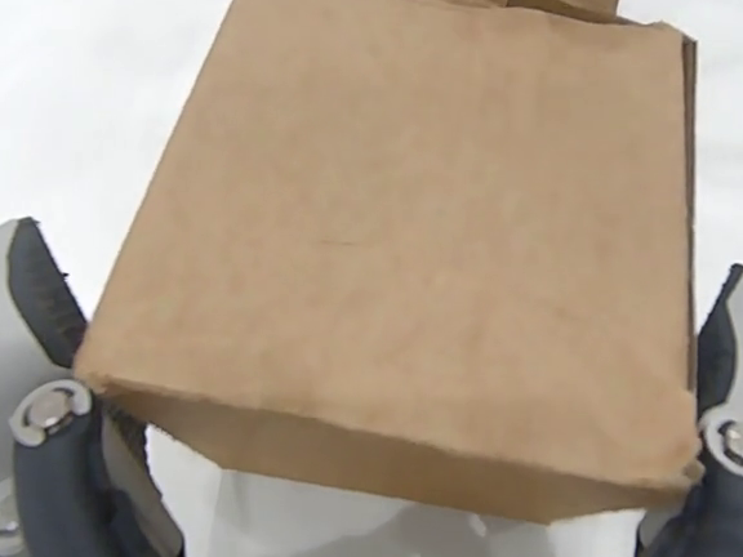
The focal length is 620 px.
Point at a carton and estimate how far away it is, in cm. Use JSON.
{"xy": [406, 258], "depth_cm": 8.8}
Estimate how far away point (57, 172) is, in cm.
19.6
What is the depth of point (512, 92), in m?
0.11
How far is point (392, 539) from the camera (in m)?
0.14
